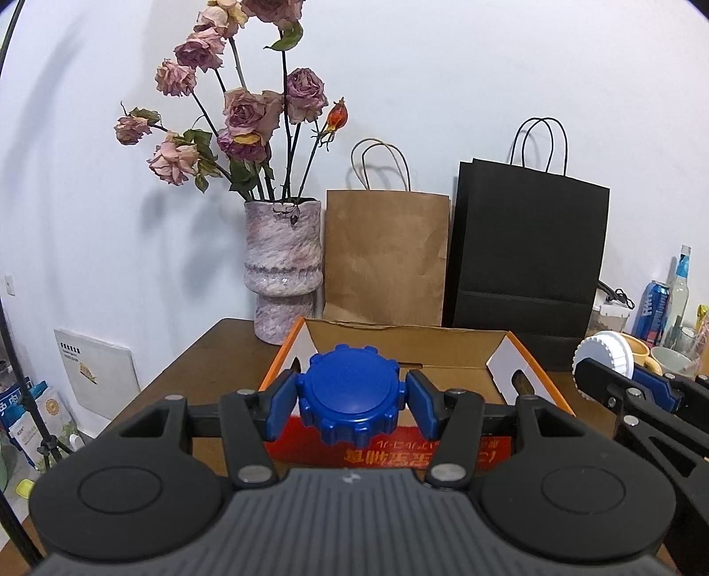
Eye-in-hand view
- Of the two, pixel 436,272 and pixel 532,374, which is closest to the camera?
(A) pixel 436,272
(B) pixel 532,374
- (B) pixel 532,374
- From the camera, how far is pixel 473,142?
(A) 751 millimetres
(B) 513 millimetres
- (B) 513 millimetres
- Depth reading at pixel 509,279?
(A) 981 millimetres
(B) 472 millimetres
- (B) 472 millimetres
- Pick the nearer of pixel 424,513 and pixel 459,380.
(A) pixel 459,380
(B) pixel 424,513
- (B) pixel 424,513
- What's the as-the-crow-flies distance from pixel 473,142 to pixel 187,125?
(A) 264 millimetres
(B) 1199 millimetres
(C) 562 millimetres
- (C) 562 millimetres
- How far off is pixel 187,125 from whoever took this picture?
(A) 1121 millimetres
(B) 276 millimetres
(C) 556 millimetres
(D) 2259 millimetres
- (C) 556 millimetres
